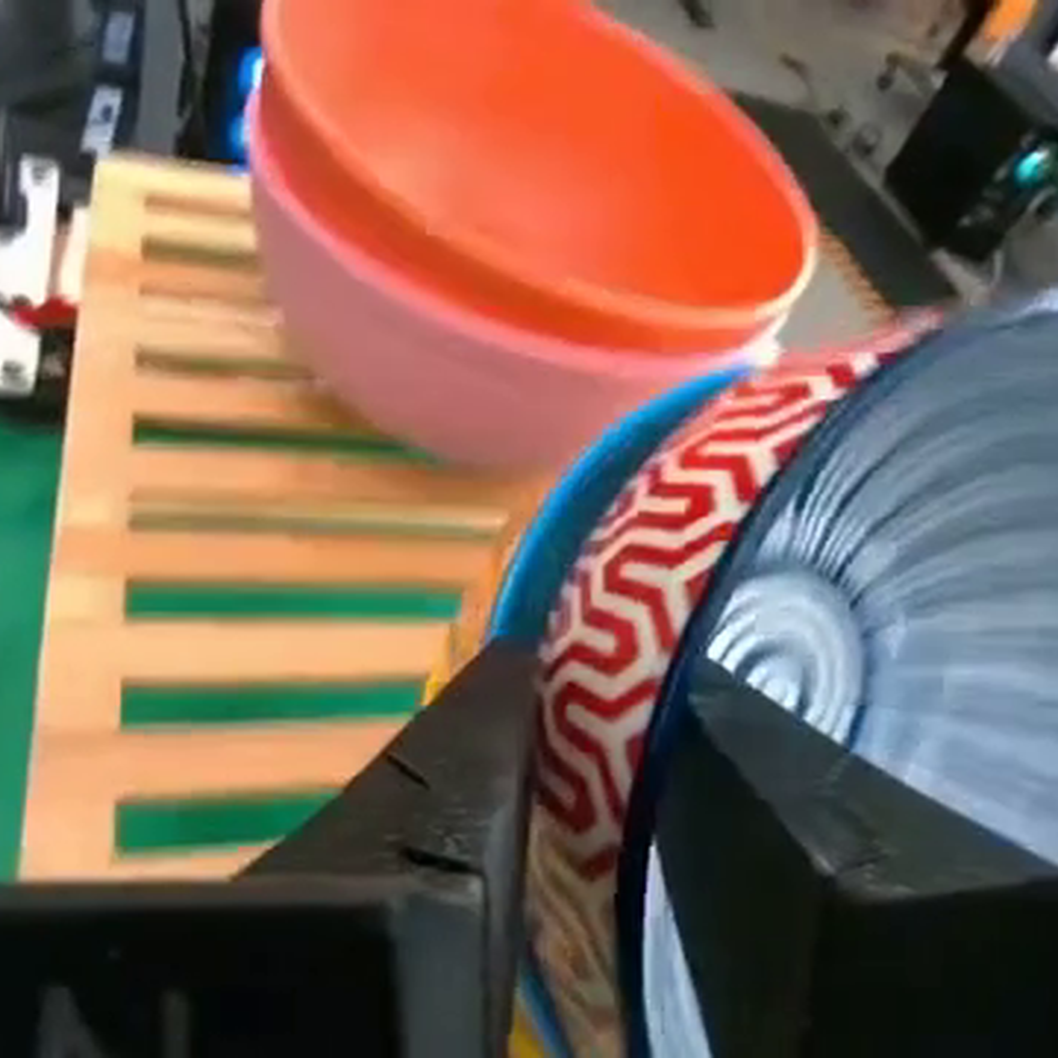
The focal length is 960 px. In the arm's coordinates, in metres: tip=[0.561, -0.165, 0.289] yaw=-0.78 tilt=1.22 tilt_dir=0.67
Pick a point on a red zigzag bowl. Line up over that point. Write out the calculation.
Red zigzag bowl: at (683, 559)
Going straight down, the gripper lands at: (605, 692)
Gap right in the image ≈ -0.001 m
Gap up in the image ≈ -0.001 m
Image right, in the arm's axes = (cos(yaw), sin(yaw)) = (cos(-0.78), sin(-0.78)) = (0.711, -0.703)
Image up, in the arm's axes = (-sin(yaw), cos(yaw)) = (0.703, 0.711)
Move = gap right × image right + gap up × image up = -0.001 × (0.711, -0.703) + (-0.001) × (0.703, 0.711) = (-0.001, 0.000) m
Target = tip + move = (0.561, -0.165) + (-0.001, 0.000) = (0.560, -0.165) m
Length of the move = √((-0.001)² + 0.000²) = 0.001 m
Lined up before the move (within 0.02 m)? 0.001 < 0.02, so yes
